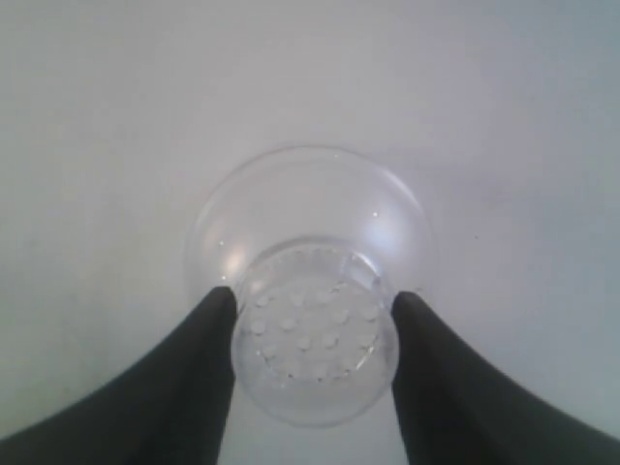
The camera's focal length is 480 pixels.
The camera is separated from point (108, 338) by 0.199 m.
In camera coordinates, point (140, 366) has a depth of 0.085 m.
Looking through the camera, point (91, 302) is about 0.195 m away.
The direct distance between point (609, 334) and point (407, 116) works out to 0.131 m.
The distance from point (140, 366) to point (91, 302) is 0.125 m.
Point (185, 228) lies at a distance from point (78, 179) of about 0.043 m.
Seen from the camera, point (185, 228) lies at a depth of 0.189 m.
